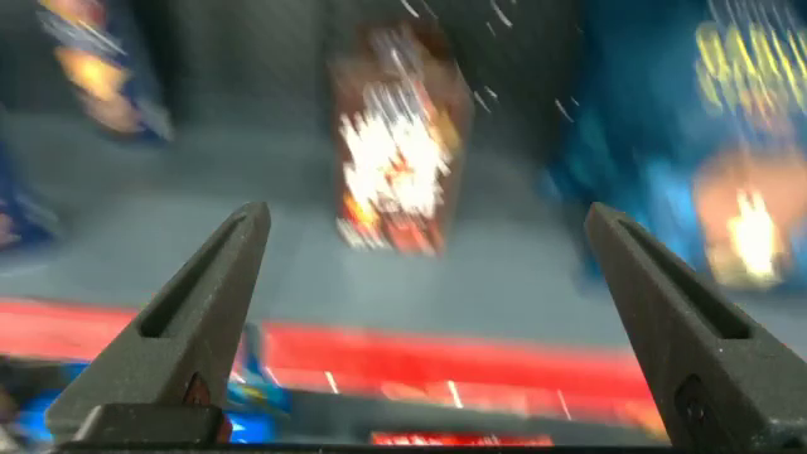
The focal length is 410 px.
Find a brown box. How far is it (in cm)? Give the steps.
Position in the image: (405, 105)
Opposite edges: (337, 142), (461, 151)
Size in the image = sqrt((461 - 337)^2 + (151 - 142)^2) = 124 px
Physical size ≈ 9.5 cm
Distance from the camera = focal length * physical size / size in the image = 410 * 9.5 / 124 = 31.4 cm
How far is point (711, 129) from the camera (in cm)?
30.9
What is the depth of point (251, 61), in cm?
47.6
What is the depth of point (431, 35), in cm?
41.8
